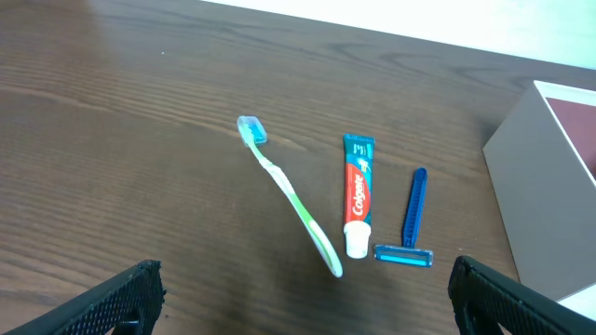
By how much should the gripper move forward to bring its tips level with the toothpaste tube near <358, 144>?
(a) 0.106 m
(b) 0.478 m
(c) 0.050 m
(d) 0.225 m
Answer: (d) 0.225 m
Relative distance to fingertips: is the blue plastic razor or the toothbrush near <251, 129> closer?
(a) the blue plastic razor
(b) the toothbrush
Answer: (a) the blue plastic razor
Determine the left-right offset of the toothpaste tube from the fingertips.
(a) 0.062 m to the right
(b) 0.062 m to the left
Answer: (a) 0.062 m to the right
